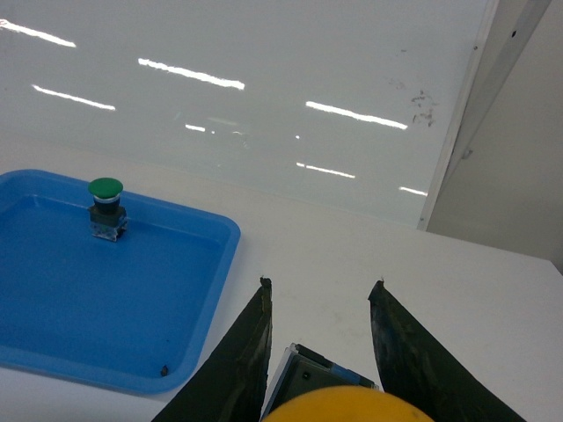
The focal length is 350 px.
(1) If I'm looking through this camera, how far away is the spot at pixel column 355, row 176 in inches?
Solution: 26 inches.
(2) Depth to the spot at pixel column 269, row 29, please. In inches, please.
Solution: 23 inches.
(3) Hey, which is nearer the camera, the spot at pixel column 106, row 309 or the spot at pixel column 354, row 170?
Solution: The spot at pixel column 106, row 309.
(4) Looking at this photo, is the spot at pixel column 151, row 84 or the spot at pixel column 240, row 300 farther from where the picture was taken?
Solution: The spot at pixel column 151, row 84.
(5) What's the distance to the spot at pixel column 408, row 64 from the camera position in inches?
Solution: 24 inches.
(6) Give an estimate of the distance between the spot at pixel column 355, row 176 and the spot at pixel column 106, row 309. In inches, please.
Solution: 18 inches.
